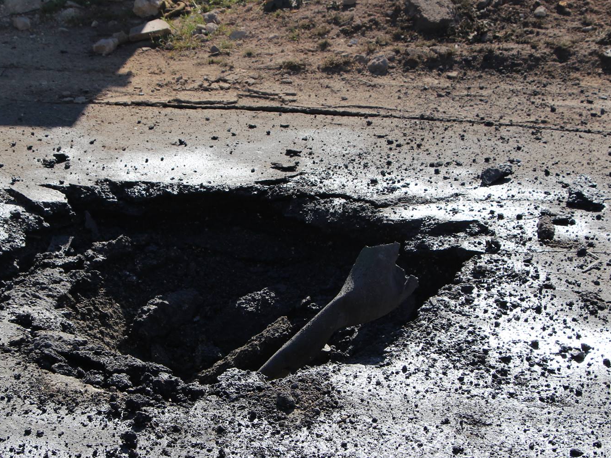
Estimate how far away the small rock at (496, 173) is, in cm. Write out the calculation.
Opposite edges: (480, 178), (512, 171)
Actual size ≈ 22.4 cm
Apparent size = √((512 - 480)² + (178 - 171)²) = 33 px
Focal length ≈ 720 px
Depth = focal length · actual size / apparent size = 720 · 22.4 / 33 = 488.7 cm
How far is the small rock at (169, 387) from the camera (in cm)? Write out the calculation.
Opposite edges: (153, 378), (175, 393)
Actual size ≈ 13.1 cm
Apparent size = √((175 - 153)² + (393 - 378)²) = 27 px
Depth = focal length · actual size / apparent size = 720 · 13.1 / 27 = 349.3 cm
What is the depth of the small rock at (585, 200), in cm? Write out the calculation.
Opposite edges: (566, 199), (604, 206)
Actual size ≈ 25.1 cm
Apparent size = √((604 - 566)² + (206 - 199)²) = 39 px
Depth = focal length · actual size / apparent size = 720 · 25.1 / 39 = 463.4 cm
